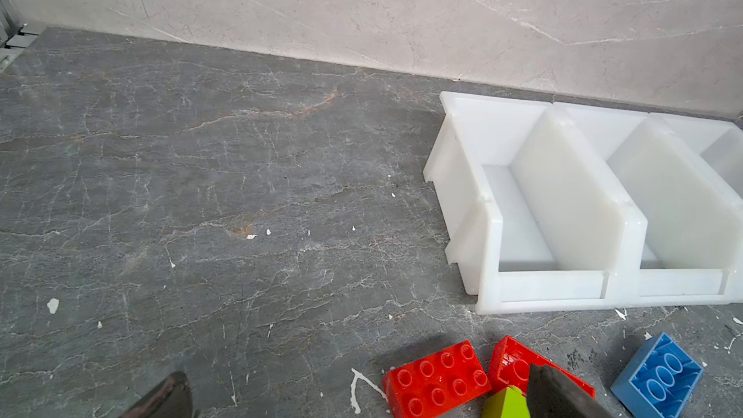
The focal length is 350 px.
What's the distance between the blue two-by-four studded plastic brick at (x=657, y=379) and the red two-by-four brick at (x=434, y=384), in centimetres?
The red two-by-four brick at (x=434, y=384) lies at a distance from the blue two-by-four studded plastic brick at (x=657, y=379) of about 17 cm.
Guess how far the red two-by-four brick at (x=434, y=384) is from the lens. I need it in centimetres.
The range from the camera to the red two-by-four brick at (x=434, y=384) is 22 cm.
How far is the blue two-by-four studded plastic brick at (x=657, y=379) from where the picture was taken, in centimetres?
Relative to the camera, the blue two-by-four studded plastic brick at (x=657, y=379) sits at a depth of 25 cm.
